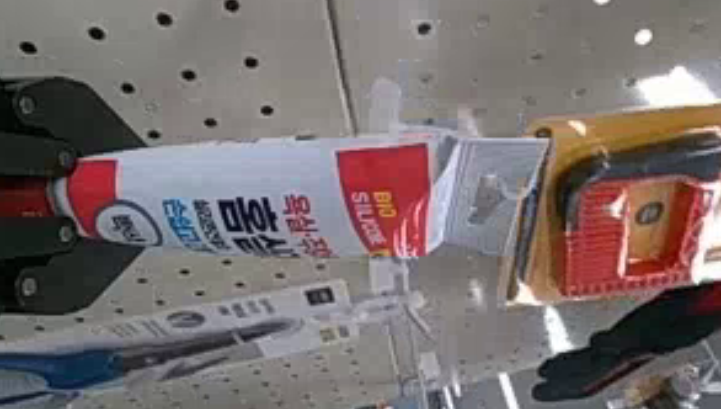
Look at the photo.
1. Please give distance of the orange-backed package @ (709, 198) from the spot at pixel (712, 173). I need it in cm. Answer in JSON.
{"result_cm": 1.8}
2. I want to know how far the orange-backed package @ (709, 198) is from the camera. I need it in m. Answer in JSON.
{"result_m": 0.235}
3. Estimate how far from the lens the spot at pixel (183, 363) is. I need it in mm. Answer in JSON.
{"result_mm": 277}
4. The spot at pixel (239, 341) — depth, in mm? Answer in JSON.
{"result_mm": 263}
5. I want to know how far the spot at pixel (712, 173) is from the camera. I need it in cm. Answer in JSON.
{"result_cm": 22.2}
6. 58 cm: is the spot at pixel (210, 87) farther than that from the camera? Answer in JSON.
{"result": false}
